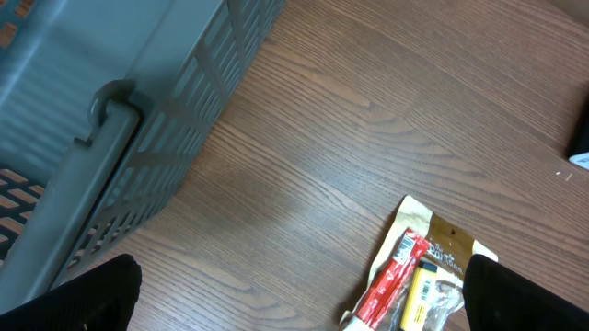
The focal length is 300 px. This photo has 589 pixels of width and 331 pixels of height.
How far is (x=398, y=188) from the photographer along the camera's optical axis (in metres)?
0.393

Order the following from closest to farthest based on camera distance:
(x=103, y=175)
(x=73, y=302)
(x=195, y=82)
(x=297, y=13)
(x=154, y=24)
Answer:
(x=73, y=302) < (x=103, y=175) < (x=195, y=82) < (x=154, y=24) < (x=297, y=13)

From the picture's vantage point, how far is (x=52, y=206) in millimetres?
110

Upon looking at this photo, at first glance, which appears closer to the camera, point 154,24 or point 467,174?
point 154,24

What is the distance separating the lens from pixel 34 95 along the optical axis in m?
0.343

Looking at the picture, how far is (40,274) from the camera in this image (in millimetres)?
109

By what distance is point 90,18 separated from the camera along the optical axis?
35.0 cm

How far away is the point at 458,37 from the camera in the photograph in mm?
403

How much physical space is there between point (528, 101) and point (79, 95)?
1.898 ft

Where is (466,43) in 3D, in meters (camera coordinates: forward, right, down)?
(0.404, 0.232, -0.167)

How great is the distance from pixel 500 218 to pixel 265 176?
322 millimetres

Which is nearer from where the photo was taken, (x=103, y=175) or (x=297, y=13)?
(x=103, y=175)

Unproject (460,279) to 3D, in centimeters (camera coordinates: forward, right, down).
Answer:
(36.8, 20.5, 14.1)

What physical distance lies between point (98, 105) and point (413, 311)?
375 mm

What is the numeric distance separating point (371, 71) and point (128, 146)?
1.111 ft

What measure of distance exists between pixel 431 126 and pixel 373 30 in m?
0.149

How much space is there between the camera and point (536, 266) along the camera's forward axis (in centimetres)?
40.5

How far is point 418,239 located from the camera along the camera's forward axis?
1.205 ft

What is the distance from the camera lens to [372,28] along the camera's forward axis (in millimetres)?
395

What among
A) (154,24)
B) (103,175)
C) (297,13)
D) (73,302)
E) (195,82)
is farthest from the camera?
(297,13)

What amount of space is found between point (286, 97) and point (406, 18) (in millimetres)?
194

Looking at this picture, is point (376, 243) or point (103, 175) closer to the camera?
point (103, 175)

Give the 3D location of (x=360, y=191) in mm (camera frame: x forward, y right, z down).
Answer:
(389, 84, 33)
